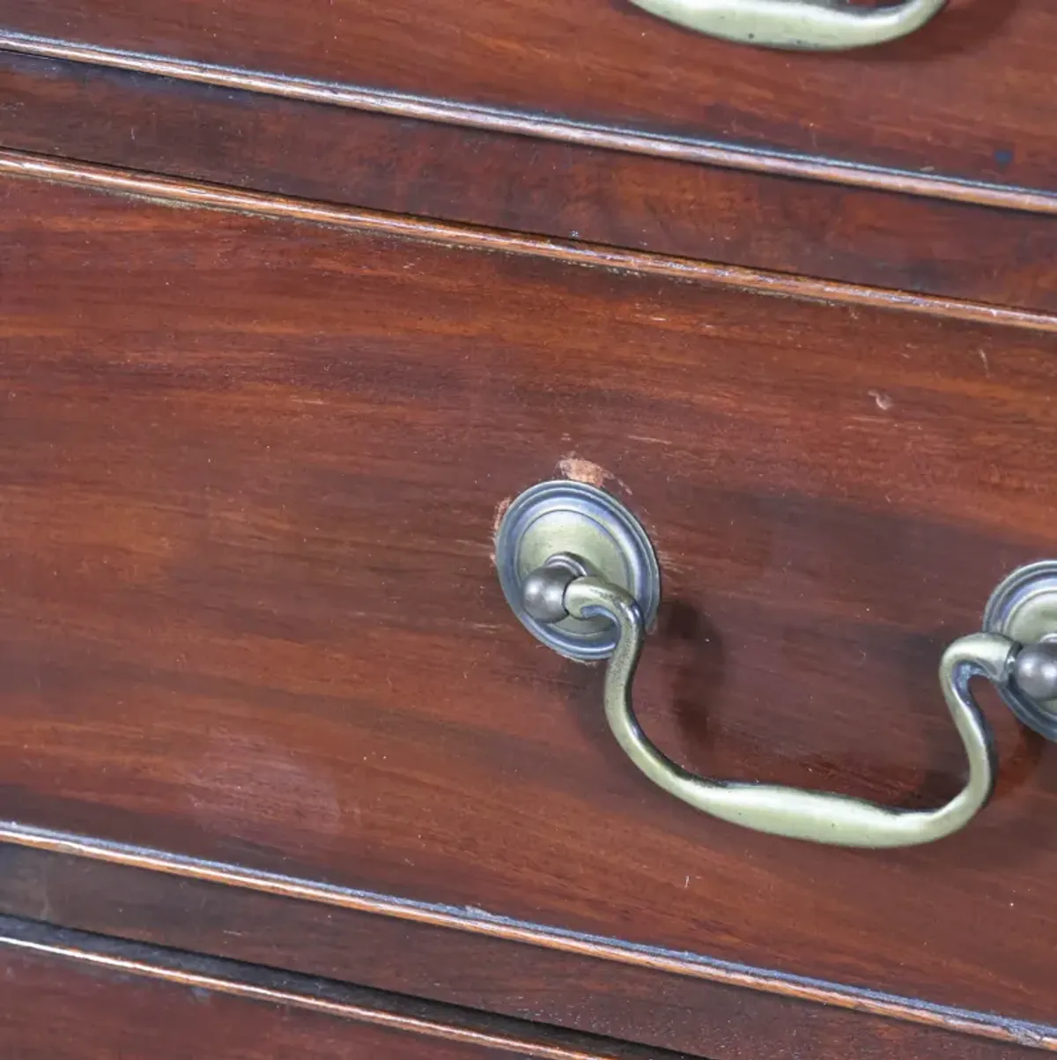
Physically, the swan neck brass pull at (x=784, y=799) is about 89mm in length.
Side to side, the width of the tarnished brass hardware at (x=568, y=552) is about 34mm.
The depth of the tarnished brass hardware at (x=568, y=552) is 391mm.
The vector from the swan neck brass pull at (x=784, y=799) to the tarnished brass hardware at (x=568, y=552) has a length of 59mm.
